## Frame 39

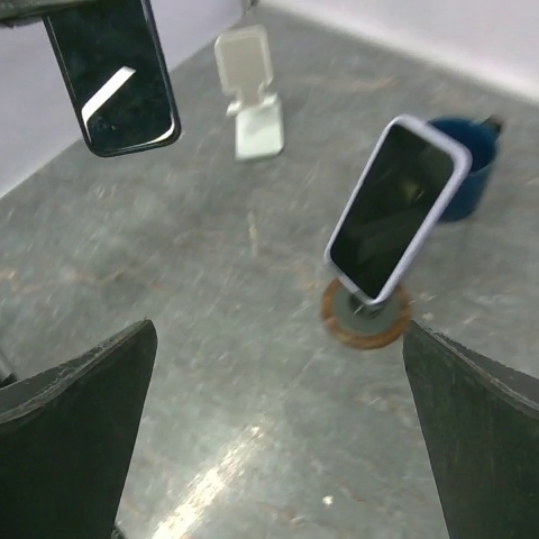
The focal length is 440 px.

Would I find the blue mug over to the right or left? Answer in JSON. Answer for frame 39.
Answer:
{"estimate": "right"}
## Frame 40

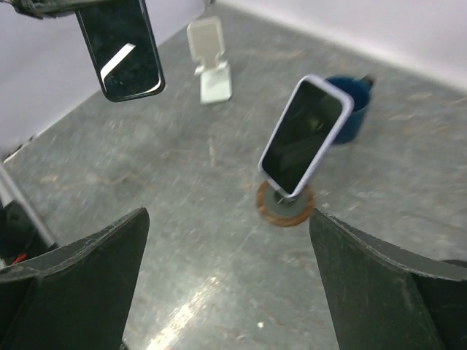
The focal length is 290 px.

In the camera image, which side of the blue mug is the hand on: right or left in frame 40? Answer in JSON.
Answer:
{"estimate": "left"}
